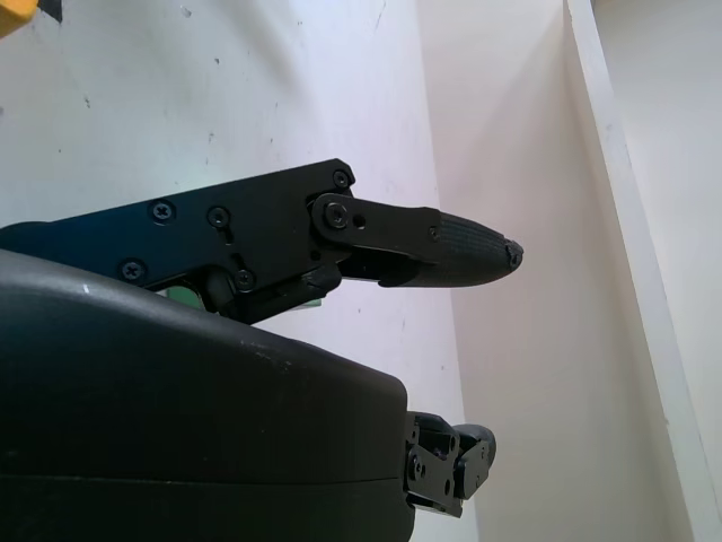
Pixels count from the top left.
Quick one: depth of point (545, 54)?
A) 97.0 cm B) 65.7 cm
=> B) 65.7 cm
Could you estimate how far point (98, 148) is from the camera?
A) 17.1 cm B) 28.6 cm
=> A) 17.1 cm
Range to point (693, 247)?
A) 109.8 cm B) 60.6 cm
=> B) 60.6 cm
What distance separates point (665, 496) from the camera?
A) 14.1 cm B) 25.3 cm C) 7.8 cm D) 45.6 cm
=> D) 45.6 cm
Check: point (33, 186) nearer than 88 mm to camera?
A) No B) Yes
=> A) No
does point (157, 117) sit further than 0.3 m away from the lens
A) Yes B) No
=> B) No
